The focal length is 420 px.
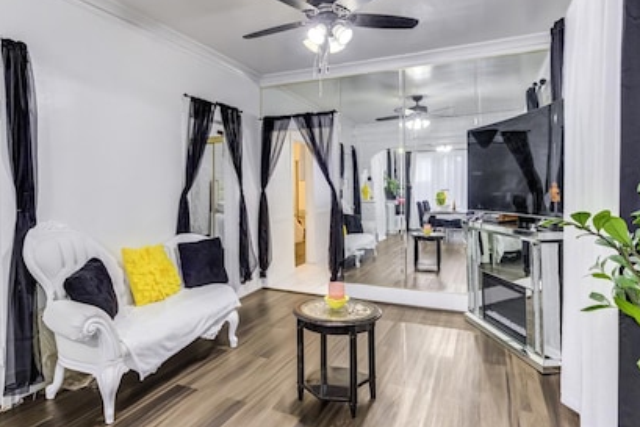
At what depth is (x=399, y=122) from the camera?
199 inches

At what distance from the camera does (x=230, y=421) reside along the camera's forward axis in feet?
8.47

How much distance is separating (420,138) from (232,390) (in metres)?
3.42

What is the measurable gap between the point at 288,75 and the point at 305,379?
382cm

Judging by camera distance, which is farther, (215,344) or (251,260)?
(251,260)

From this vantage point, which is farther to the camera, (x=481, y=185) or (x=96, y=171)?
(x=481, y=185)

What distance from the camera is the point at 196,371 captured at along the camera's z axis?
3.23m

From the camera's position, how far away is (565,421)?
267 centimetres

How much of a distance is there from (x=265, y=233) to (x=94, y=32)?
10.1 ft

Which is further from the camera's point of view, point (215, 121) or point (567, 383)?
point (215, 121)

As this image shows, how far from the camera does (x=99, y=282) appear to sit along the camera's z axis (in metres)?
2.74

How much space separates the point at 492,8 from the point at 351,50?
1504 millimetres

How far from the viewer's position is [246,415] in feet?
8.71

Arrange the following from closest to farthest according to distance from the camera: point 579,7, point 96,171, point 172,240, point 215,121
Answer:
1. point 579,7
2. point 96,171
3. point 172,240
4. point 215,121

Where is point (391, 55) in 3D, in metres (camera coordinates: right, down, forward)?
(0.83, -1.86, 4.84)

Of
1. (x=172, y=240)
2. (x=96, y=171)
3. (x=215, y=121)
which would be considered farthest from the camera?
(x=215, y=121)

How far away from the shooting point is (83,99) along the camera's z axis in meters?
3.09

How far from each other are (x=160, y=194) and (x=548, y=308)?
3.44m

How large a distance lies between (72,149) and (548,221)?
138 inches

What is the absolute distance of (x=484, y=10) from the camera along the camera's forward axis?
3652 mm

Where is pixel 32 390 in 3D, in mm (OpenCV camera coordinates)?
(-1917, 1167, 2725)

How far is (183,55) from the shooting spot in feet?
13.6

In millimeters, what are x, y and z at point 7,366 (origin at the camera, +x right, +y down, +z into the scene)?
(-1992, 969, 2587)
